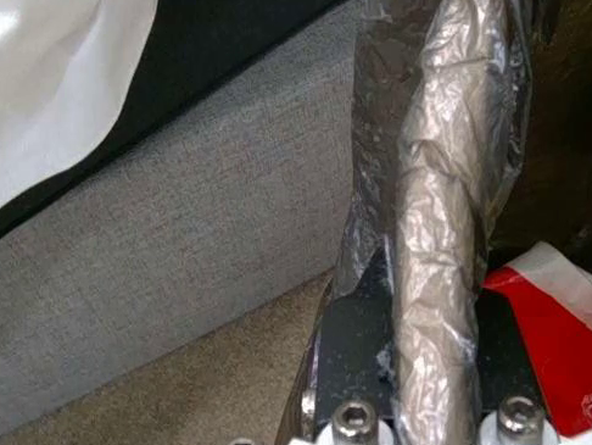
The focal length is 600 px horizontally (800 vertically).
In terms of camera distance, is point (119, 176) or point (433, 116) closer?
point (433, 116)

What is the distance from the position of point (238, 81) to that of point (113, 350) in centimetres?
22.7

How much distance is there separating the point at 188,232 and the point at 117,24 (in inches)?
9.19

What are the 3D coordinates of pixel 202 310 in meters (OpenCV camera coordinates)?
(-0.082, 0.059, 0.550)

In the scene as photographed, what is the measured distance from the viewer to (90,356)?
0.53 m

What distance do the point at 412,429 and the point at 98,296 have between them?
43.6 centimetres

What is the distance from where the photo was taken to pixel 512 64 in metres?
0.11

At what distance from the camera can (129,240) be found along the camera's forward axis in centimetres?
47.0

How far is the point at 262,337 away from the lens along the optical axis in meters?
0.56

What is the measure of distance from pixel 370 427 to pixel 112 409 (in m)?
0.51

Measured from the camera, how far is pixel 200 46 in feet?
1.30

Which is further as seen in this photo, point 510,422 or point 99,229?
point 99,229

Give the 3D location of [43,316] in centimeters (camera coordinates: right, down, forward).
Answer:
(-19.5, 5.5, 48.6)

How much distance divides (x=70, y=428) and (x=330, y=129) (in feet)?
1.03

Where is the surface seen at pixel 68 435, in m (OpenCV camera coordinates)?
(-0.203, 0.145, 0.559)

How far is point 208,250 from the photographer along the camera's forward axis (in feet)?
1.67

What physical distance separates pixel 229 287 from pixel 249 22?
203 mm

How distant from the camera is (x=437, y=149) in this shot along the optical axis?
106mm

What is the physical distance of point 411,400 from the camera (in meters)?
0.10

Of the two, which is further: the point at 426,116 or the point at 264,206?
the point at 264,206

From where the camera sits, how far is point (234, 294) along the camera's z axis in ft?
1.81
